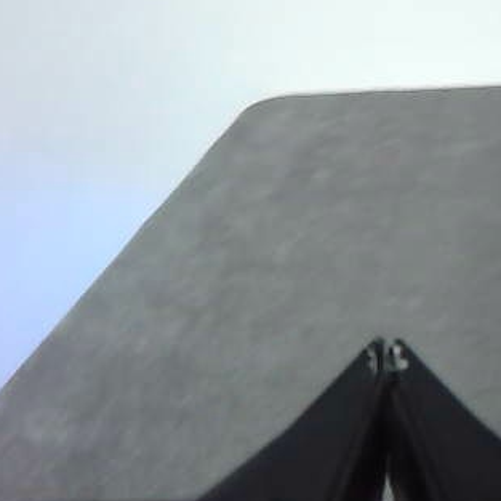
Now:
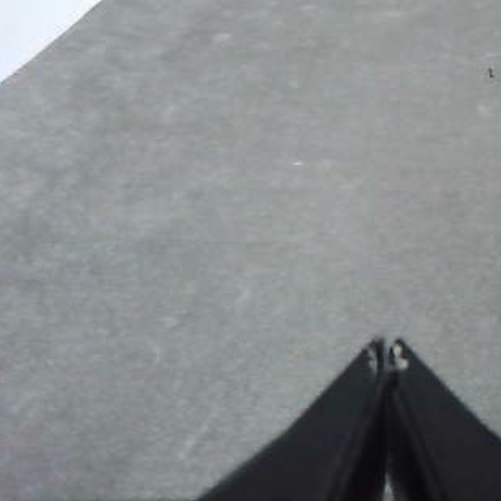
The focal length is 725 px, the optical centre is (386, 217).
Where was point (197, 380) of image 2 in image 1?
out of view
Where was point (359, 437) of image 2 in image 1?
on the gripper
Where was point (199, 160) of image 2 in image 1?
[309, 300]
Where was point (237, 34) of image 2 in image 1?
[334, 171]
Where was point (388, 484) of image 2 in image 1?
on the gripper
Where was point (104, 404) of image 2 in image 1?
out of view
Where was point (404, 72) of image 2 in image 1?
[480, 208]
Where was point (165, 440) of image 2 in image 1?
out of view
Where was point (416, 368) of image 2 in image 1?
on the gripper
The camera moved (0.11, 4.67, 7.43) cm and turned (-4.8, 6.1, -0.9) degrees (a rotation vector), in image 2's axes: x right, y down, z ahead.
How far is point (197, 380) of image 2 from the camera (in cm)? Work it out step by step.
Match in image 1: out of view, so can't triangulate
Depth by eye ≈ 28.0 cm
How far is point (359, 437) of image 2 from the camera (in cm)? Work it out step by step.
Match in image 1: it moves with the camera, so can't triangulate
Depth by eye ≈ 9.4 cm
